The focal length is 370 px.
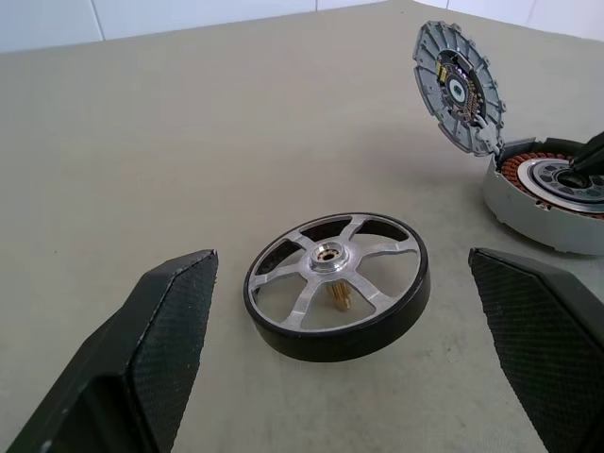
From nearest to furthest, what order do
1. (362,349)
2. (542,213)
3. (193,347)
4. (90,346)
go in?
1. (90,346)
2. (193,347)
3. (362,349)
4. (542,213)

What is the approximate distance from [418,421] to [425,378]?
1.8 centimetres

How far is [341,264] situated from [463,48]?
0.160 meters

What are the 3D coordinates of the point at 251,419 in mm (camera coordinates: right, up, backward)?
(-19, -71, -140)

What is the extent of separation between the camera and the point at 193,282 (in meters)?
0.084

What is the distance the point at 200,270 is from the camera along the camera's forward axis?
0.294 ft

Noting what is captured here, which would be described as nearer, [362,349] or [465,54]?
[362,349]

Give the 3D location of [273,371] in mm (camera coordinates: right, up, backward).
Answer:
(-12, -58, -155)

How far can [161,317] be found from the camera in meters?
0.067

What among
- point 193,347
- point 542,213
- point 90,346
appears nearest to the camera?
point 90,346

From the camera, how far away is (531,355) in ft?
0.244

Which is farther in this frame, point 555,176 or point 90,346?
point 555,176

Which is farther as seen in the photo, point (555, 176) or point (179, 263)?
point (555, 176)

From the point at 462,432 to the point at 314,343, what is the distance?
62 millimetres

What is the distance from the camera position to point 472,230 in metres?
0.223

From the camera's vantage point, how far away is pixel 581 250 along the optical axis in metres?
0.201

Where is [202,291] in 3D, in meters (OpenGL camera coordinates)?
(-0.024, -0.015, -0.091)

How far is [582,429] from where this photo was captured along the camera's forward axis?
0.062m

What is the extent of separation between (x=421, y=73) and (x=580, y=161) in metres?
0.109

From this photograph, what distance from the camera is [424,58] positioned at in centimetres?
22.7

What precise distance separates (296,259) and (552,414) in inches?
5.38

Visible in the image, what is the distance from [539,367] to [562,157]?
0.226m

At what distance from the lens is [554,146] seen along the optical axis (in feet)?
0.813
